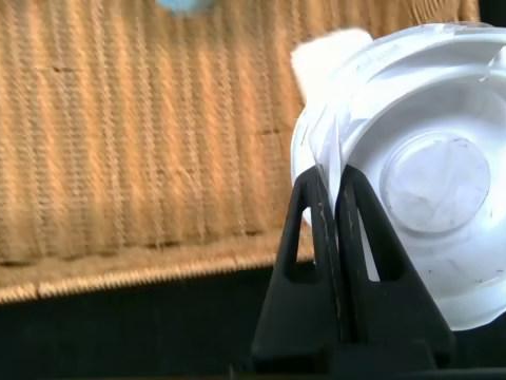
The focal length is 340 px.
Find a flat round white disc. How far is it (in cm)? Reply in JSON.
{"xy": [465, 185], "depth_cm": 13.6}
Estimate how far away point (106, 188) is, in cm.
24.5
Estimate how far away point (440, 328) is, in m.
0.067
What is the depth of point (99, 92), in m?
0.243
